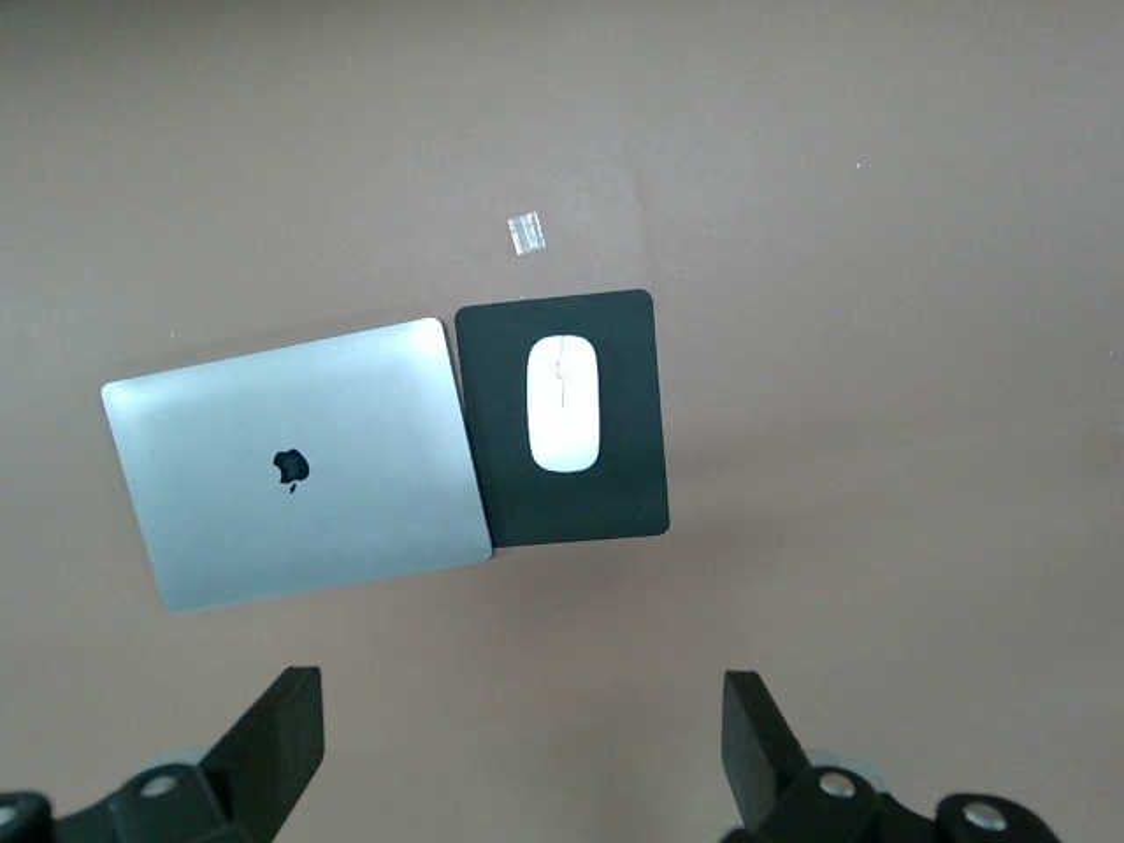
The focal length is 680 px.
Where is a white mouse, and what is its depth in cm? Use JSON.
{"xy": [564, 403], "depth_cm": 56.0}
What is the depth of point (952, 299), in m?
0.539
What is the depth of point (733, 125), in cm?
52.6
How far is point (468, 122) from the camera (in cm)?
53.6
